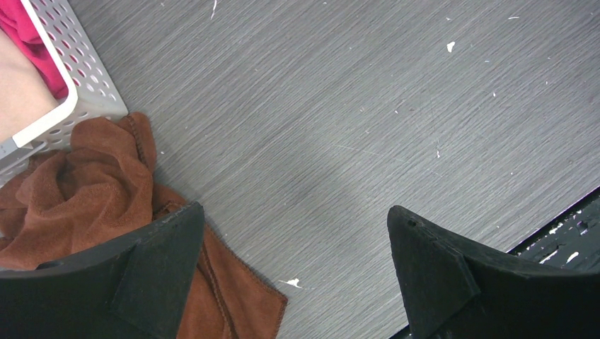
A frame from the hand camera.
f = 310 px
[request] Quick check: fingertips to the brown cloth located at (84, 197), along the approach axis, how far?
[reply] approx. 0.061 m
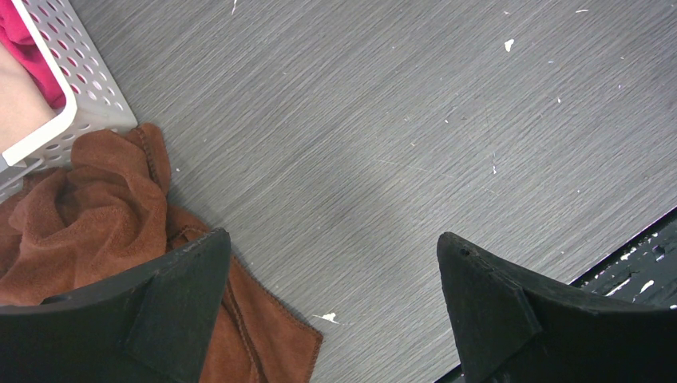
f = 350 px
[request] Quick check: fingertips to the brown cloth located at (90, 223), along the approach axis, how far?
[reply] approx. 0.058 m
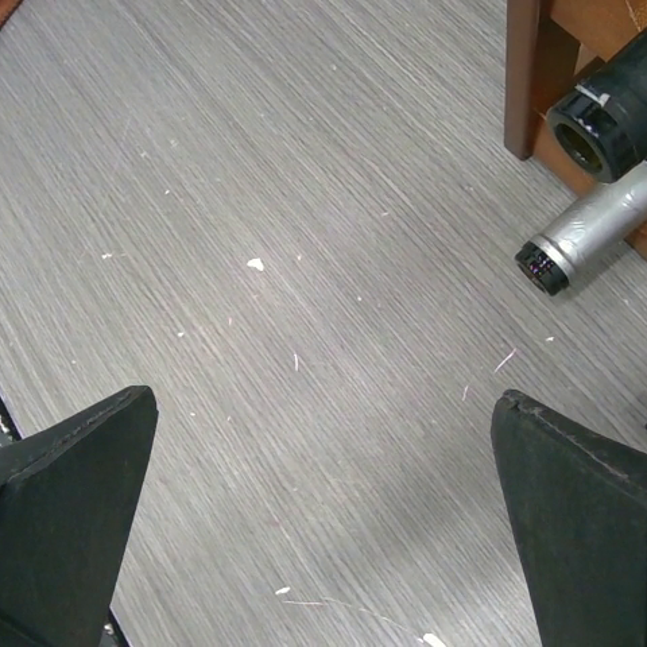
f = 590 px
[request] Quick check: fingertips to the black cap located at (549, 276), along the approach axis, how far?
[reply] approx. 0.106 m
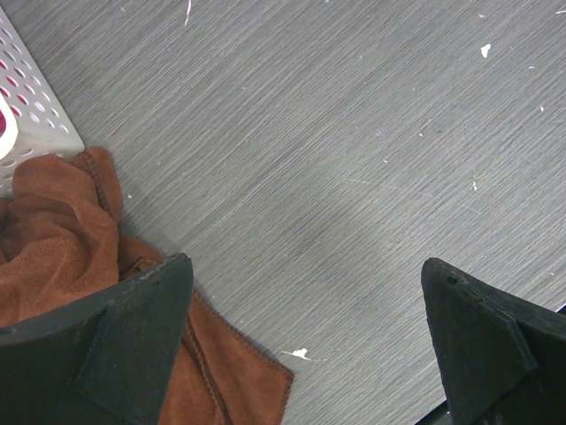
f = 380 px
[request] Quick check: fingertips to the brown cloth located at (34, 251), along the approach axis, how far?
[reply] approx. 0.057 m
